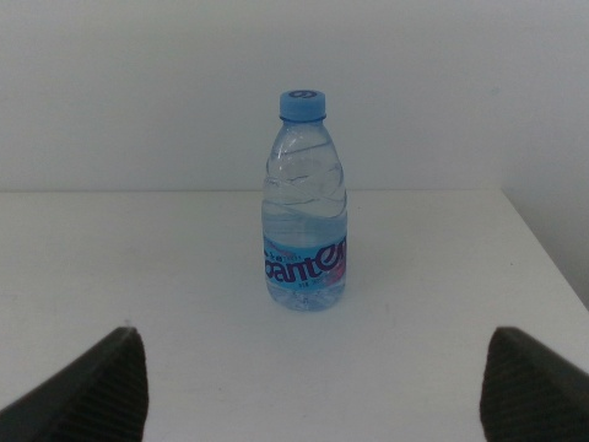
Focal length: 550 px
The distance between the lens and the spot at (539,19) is 56 centimeters.
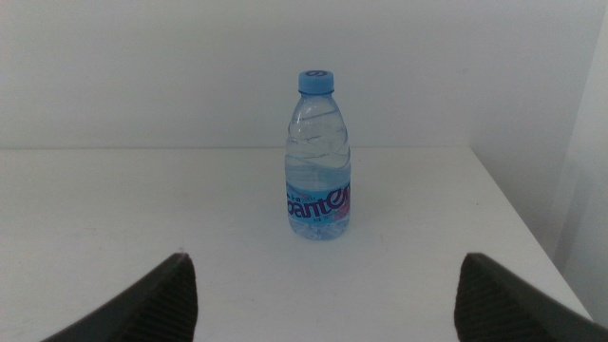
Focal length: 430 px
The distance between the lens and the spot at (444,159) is 62 centimeters.
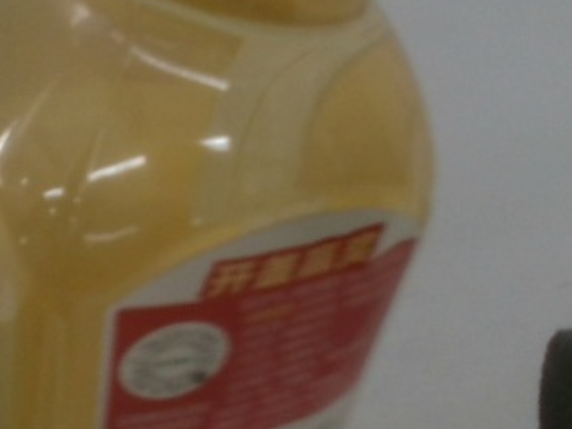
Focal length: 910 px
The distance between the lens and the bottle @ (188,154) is 32 centimeters.
